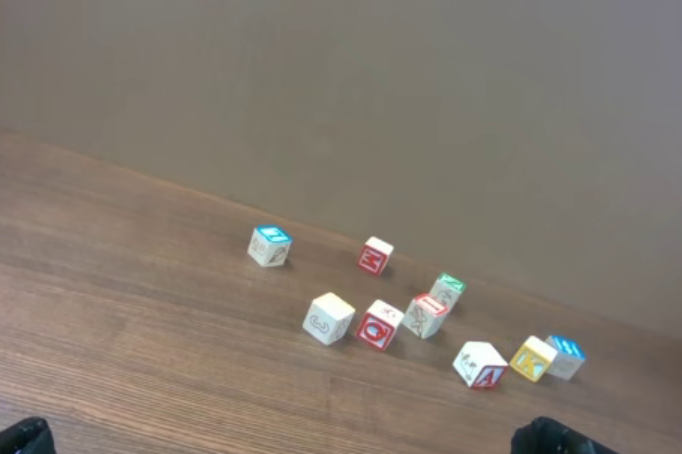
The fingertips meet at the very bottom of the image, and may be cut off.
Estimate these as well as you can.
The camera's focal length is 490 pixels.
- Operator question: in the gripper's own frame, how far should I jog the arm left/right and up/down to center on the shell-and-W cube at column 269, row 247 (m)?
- To line the gripper up with the shell-and-W cube at column 269, row 247 in its own frame, it should move 0.03 metres to the left and 0.13 metres down.
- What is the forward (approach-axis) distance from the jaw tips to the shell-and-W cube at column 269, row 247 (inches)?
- About 15 inches.
